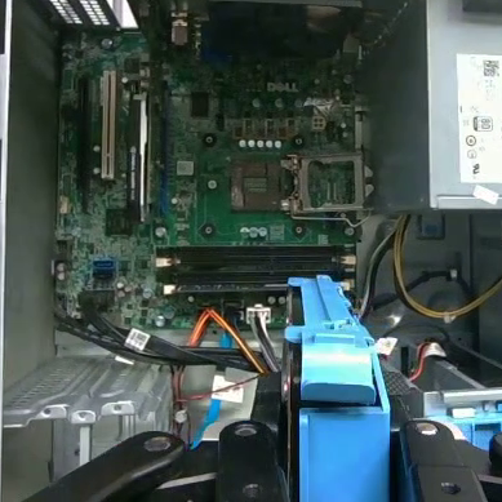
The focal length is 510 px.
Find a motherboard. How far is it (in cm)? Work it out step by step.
Position in the image: (214, 174)
Edge pixels: (58, 178), (367, 188)
Span in the image = √((367 − 58)² + (188 − 178)²) = 309 px
Real span ≈ 24.7 cm
Depth = focal length × real span ÷ span in the image = 510 × 24.7 ÷ 309 = 40.8 cm
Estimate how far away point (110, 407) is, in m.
0.273
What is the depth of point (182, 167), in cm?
42.0
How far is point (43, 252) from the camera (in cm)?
38.2
